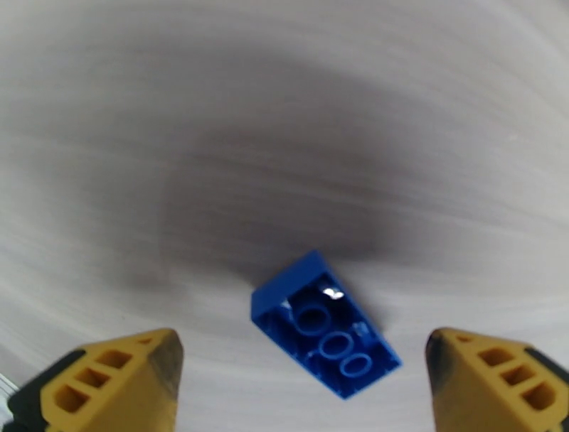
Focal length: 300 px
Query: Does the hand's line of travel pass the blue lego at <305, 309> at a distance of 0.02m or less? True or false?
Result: true
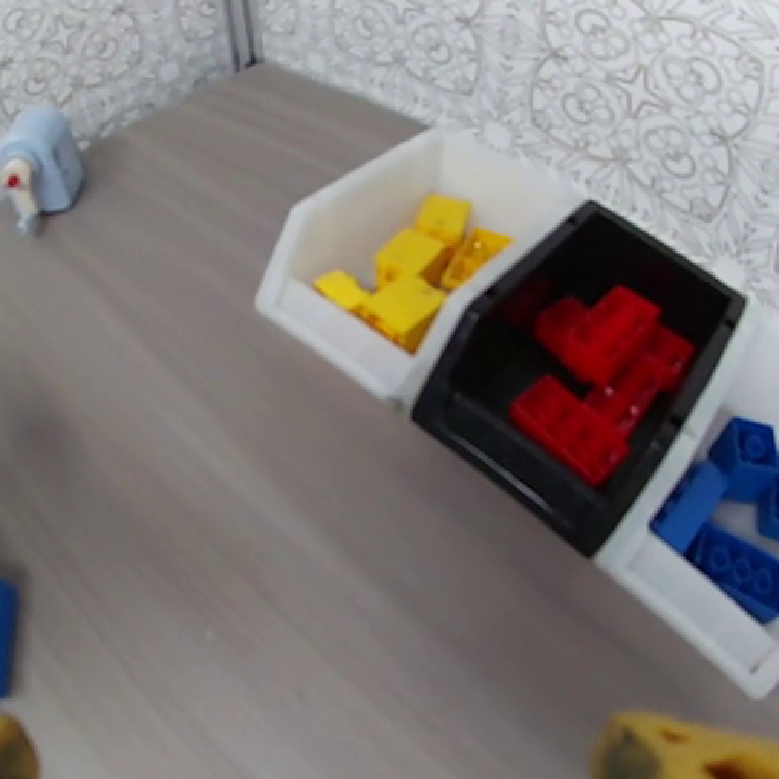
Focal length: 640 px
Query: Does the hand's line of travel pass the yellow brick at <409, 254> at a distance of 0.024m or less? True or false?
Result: false
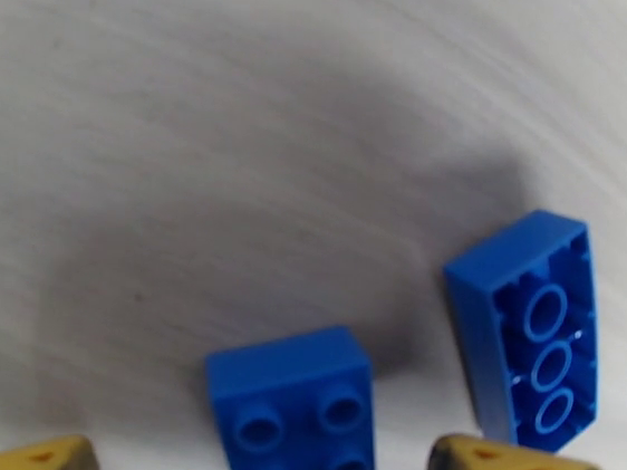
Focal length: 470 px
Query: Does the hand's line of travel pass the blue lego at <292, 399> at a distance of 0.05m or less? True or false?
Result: true
